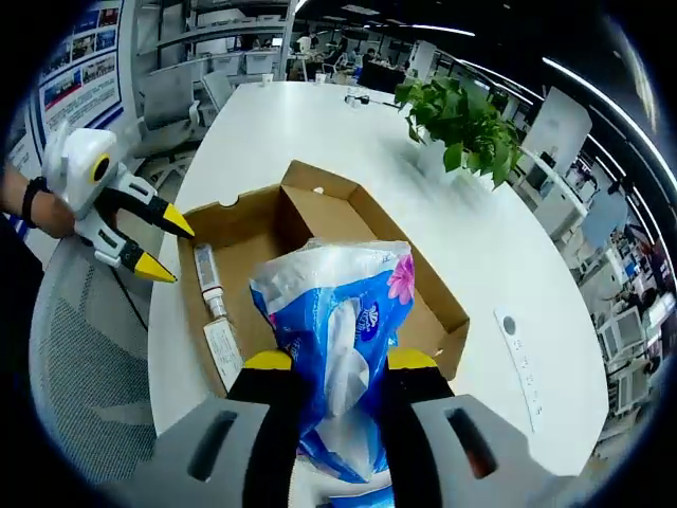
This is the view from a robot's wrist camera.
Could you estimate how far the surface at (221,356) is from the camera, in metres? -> 0.175m
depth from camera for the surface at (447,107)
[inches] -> 14.2in
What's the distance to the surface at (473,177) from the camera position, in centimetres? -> 67.6cm
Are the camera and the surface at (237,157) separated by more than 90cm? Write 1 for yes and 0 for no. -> 0
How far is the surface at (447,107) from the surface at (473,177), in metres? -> 0.407m
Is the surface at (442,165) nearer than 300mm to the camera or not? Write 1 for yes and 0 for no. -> 0
